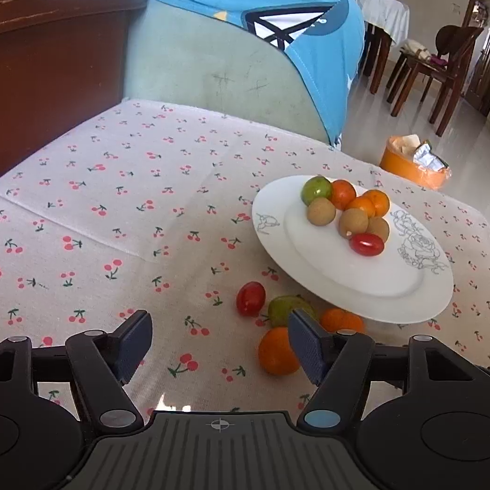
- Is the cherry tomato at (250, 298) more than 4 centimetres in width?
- No.
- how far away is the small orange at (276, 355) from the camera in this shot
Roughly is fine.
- About 20 centimetres.
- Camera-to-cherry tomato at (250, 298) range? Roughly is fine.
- About 23 centimetres.
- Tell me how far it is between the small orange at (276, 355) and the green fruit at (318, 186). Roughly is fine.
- About 19 centimetres.
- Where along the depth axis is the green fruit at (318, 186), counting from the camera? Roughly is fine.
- About 33 centimetres.
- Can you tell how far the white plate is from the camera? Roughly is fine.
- About 28 centimetres.
